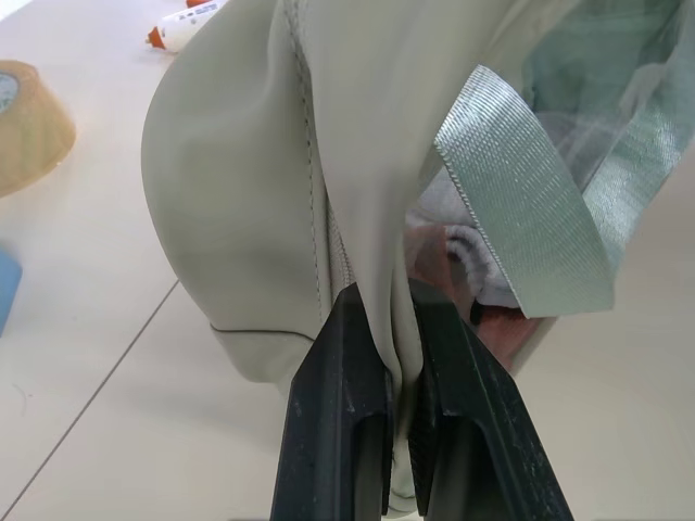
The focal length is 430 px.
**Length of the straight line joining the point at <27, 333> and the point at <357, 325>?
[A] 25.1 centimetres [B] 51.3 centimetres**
A

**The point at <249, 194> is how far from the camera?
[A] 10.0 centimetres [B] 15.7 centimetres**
A

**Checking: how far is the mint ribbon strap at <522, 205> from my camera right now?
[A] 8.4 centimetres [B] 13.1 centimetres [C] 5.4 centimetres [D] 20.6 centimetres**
A

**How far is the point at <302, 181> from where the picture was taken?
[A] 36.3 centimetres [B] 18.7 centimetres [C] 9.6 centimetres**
C

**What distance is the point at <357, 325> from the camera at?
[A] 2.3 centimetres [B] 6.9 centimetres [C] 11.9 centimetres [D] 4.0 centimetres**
B

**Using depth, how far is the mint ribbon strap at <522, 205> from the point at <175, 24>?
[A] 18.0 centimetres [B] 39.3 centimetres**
B

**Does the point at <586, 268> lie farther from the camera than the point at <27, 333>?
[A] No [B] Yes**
A

